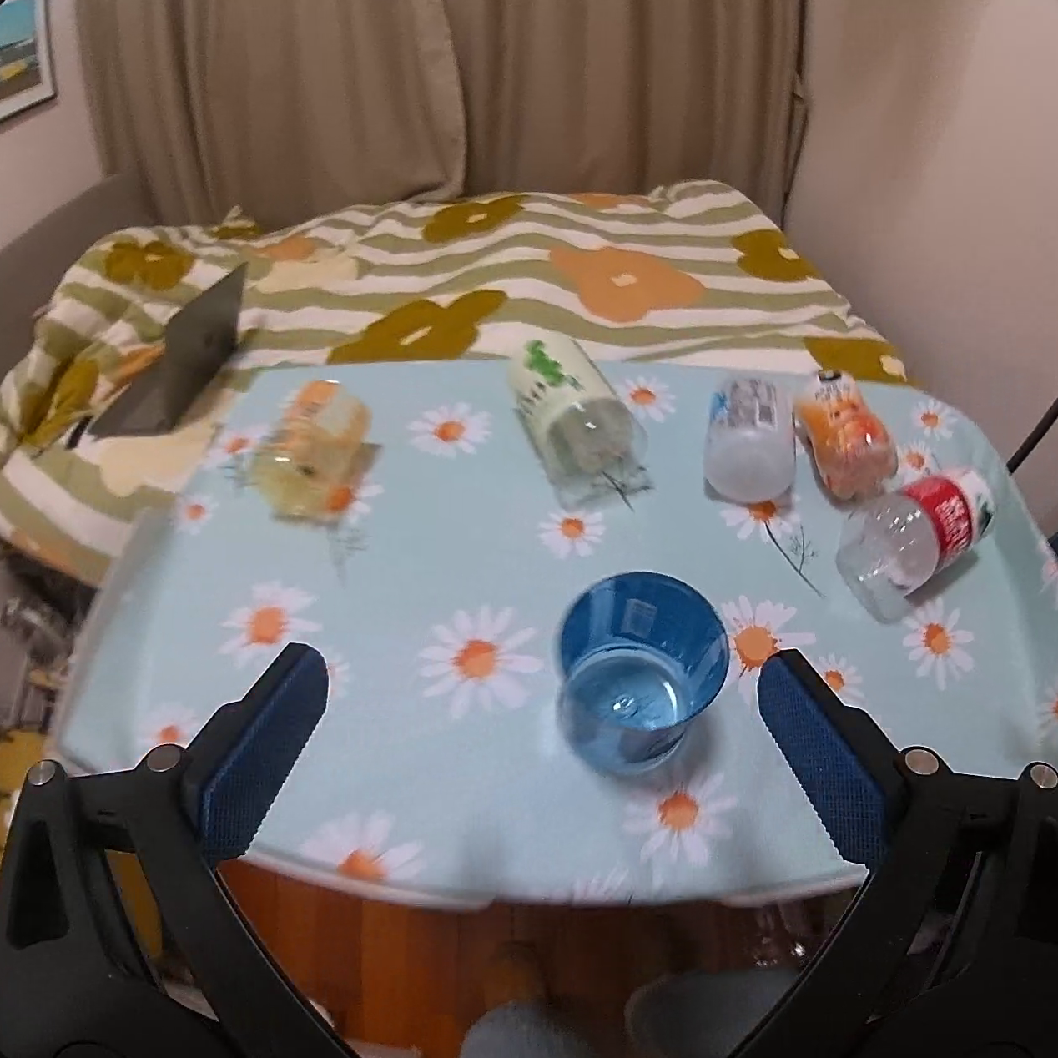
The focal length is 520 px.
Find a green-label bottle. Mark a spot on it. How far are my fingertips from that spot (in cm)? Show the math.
Where the fingertips would meet: at (545, 637), depth ~ 13.1 cm
Green-label bottle: at (573, 418), depth ~ 30.4 cm
Ahead = object depth - fingertip depth = 30.4 - 13.1 = 17.3 cm
Right of the fingertips ~ 1.7 cm
Down from the fingertips ~ -8.5 cm
Straight-line distance = sqrt(ahead**2 + right**2 + down**2) = sqrt(17.3**2 + 1.7**2 + (-8.5)**2) = 19.4 cm
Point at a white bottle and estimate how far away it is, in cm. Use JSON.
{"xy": [749, 438], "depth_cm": 29.3}
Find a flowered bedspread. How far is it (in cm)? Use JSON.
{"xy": [549, 275], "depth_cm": 85.1}
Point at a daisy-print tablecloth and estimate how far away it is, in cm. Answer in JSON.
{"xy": [465, 567], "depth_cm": 30.2}
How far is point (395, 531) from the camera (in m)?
0.320
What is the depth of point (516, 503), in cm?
33.2
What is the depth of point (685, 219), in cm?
112.7
